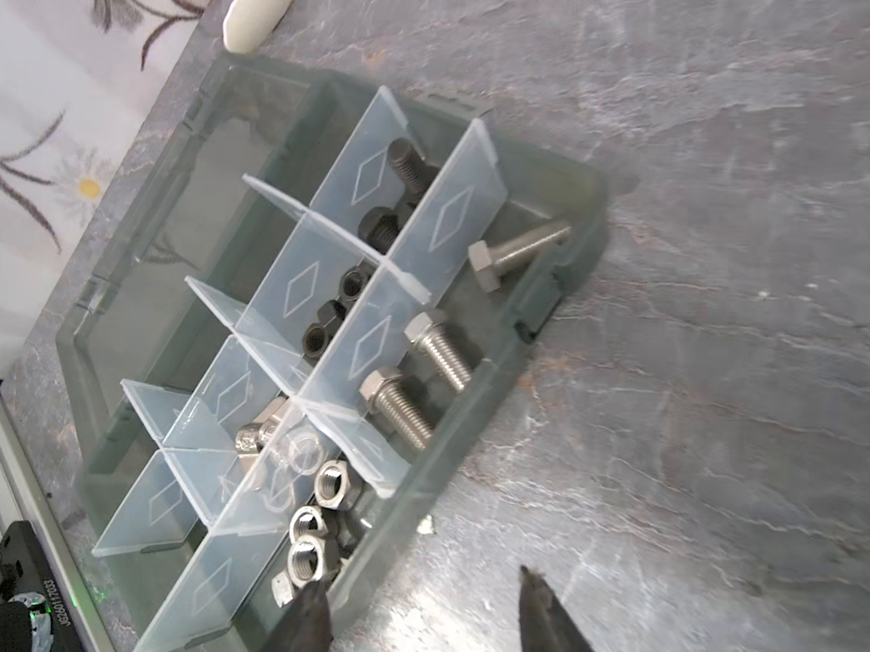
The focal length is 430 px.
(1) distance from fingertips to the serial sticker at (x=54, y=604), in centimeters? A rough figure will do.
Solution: 38
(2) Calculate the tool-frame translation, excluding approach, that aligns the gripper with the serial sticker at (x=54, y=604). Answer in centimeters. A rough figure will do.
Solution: 27 left, 21 down
